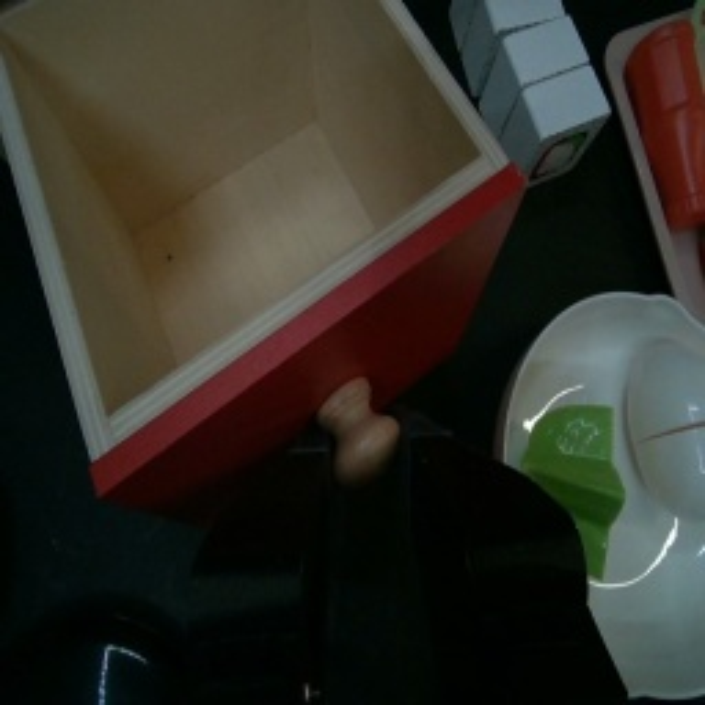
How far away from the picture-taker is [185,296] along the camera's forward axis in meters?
0.194

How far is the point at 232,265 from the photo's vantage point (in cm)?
19.8

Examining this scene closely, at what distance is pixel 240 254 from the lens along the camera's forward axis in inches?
7.82

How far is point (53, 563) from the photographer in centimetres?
17.6

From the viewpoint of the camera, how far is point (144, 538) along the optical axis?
18.0 centimetres

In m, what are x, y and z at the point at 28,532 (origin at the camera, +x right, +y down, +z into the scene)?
(-0.135, 0.055, 0.178)

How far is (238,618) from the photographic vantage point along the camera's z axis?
7.0 centimetres

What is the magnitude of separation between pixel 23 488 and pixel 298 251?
14.0 cm

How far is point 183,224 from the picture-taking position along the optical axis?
0.201 meters

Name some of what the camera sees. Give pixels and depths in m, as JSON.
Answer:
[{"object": "drawer", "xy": [262, 235], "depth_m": 0.201}]

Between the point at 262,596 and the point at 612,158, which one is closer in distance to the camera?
the point at 262,596

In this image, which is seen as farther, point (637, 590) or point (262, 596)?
point (637, 590)

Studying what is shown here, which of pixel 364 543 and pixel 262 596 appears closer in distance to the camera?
pixel 262 596

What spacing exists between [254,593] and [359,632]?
0.122 meters

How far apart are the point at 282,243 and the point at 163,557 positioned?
0.375ft

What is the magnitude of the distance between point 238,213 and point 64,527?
4.97 inches

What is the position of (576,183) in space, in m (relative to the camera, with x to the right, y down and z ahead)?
(0.116, -0.068, 0.223)

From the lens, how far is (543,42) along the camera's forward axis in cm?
19.9
